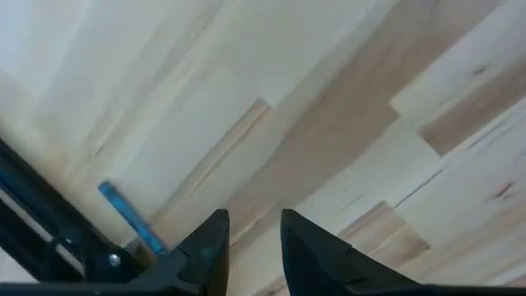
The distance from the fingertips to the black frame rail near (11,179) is 23.4 centimetres.
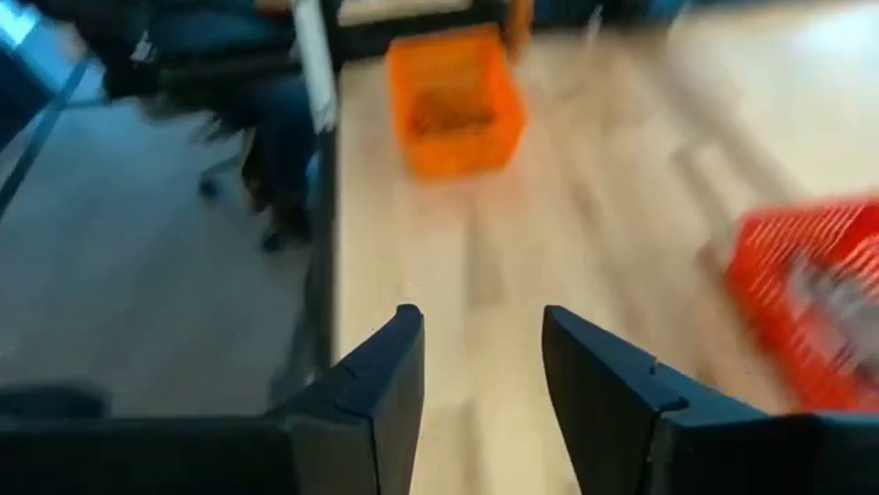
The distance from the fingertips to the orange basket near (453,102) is 40.7 centimetres.
